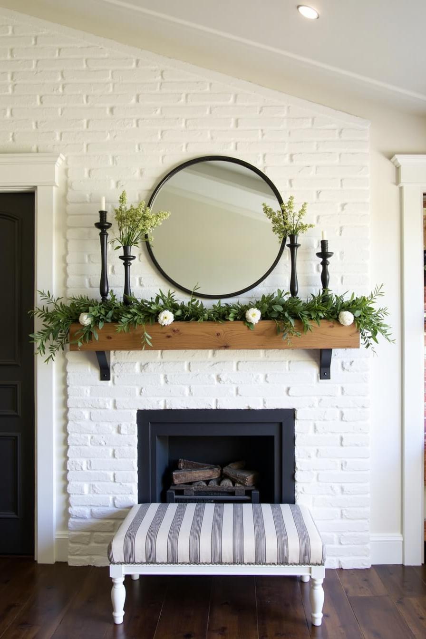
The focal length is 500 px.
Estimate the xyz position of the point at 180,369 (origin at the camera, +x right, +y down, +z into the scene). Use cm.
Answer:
(-17, 26, 262)

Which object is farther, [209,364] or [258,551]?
[209,364]

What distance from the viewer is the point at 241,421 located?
8.54 feet

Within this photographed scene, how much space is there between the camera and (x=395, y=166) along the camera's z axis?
104 inches

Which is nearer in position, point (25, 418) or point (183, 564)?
point (183, 564)

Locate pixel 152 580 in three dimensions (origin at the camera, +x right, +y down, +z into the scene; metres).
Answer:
(-0.29, 1.27, 2.46)

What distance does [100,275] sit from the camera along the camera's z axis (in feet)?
8.66

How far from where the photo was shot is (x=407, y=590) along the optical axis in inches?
93.1

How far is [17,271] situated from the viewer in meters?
2.74

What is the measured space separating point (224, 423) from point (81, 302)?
95 centimetres

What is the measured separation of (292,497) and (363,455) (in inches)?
16.6

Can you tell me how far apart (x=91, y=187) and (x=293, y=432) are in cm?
165

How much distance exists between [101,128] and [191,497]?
6.52 ft

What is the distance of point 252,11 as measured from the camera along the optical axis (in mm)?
2135

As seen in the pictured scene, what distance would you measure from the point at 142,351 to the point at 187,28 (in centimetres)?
158

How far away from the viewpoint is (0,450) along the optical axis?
274 cm

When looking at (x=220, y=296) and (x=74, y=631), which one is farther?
(x=220, y=296)

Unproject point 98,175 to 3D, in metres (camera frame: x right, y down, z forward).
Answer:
(-0.60, -0.75, 2.64)

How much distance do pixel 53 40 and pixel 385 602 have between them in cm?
319

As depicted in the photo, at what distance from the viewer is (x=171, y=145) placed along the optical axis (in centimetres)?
263

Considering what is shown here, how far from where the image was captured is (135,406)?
103 inches
